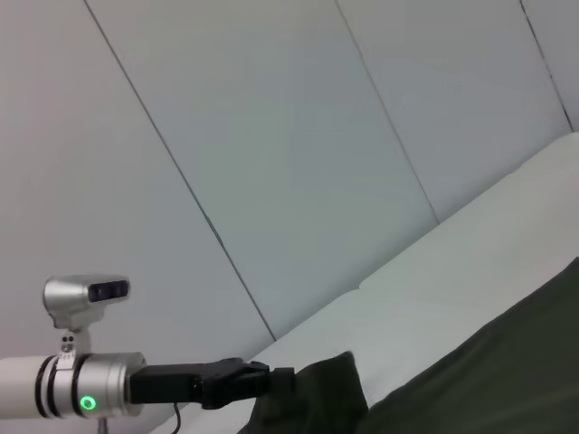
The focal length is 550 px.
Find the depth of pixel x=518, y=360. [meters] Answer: About 0.510 meters
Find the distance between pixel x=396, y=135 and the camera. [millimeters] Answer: About 993 millimeters
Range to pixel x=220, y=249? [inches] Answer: About 34.1 inches
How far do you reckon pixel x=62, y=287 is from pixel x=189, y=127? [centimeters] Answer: About 41.8 centimeters
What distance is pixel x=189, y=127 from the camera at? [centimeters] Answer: About 84.1 centimeters
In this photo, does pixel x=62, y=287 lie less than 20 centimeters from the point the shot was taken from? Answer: No
